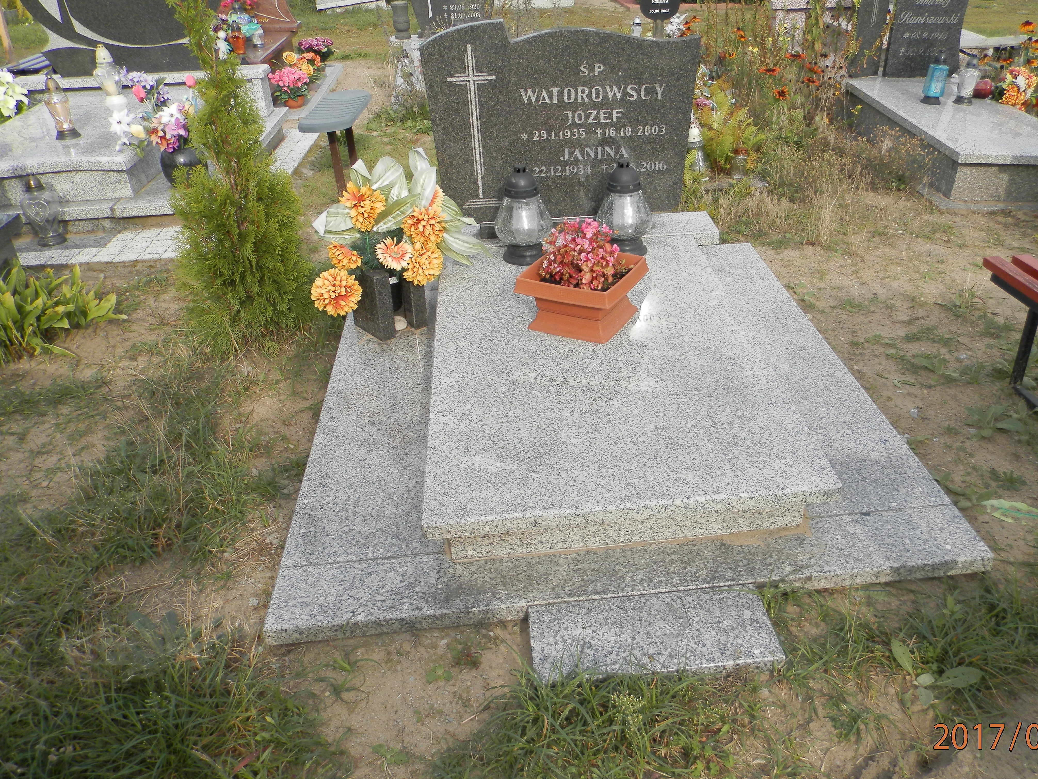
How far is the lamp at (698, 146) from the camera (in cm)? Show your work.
Edges: (692, 115), (698, 171)
True size ≈ 29.6 cm
Apparent size = sqrt((698 - 692)^2 + (171 - 115)^2) = 56 px
Focal length ≈ 860 px
Depth = focal length * true size / apparent size = 860 * 29.6 / 56 = 454.6 cm
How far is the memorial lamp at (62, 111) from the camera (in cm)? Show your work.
Edges: (47, 74), (69, 140)
True size ≈ 34.8 cm
Apparent size = sqrt((69 - 47)^2 + (140 - 74)^2) = 70 px
Depth = focal length * true size / apparent size = 860 * 34.8 / 70 = 427.5 cm
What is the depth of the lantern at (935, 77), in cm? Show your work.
Edges: (942, 49), (929, 104)
True size ≈ 32.2 cm
Apparent size = sqrt((942 - 929)^2 + (104 - 49)^2) = 57 px
Depth = focal length * true size / apparent size = 860 * 32.2 / 57 = 485.8 cm
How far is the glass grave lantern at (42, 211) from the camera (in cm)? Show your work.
Edges: (31, 175), (51, 246)
True size ≈ 33.0 cm
Apparent size = sqrt((51 - 31)^2 + (246 - 175)^2) = 74 px
Depth = focal length * true size / apparent size = 860 * 33.0 / 74 = 383.5 cm
